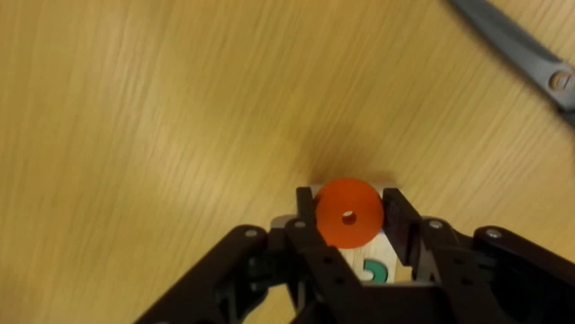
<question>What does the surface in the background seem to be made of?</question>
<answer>It looks like light-coloured wood or a wood-effect laminate.</answer>
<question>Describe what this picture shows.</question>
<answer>A black gripper holds a round orange piece with a hole in it above a pale piece with a green marking, with what looks like part of a pair of scissors at the upper right.</answer>
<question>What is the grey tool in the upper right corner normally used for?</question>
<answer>Cutting things, such as paper</answer>
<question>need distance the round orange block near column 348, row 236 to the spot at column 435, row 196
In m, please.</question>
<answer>roughly 0.069m</answer>
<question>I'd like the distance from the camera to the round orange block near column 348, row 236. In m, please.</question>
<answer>Its depth is about 0.164m.</answer>
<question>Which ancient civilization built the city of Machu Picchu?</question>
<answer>The Inca built Machu Picchu.</answer>
